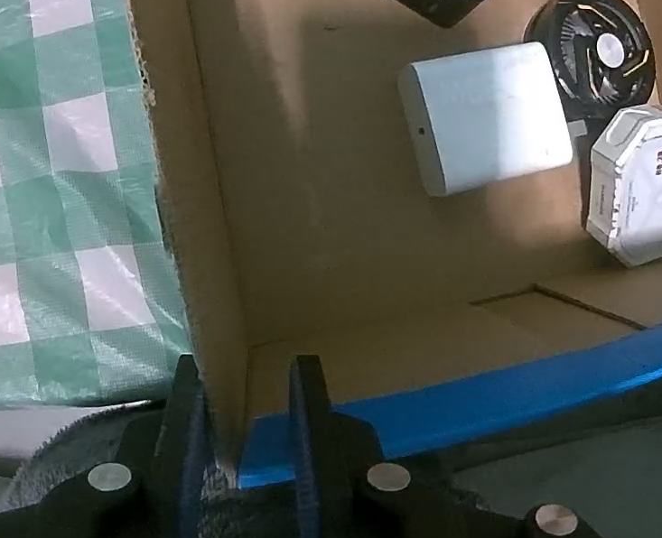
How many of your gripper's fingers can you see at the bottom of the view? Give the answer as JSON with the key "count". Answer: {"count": 2}
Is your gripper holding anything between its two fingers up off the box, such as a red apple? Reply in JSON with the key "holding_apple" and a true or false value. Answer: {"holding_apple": false}
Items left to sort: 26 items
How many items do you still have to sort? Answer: 26 items
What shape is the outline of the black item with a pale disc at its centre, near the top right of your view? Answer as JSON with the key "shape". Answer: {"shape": "round"}
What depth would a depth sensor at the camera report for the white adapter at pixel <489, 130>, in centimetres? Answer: 19.4
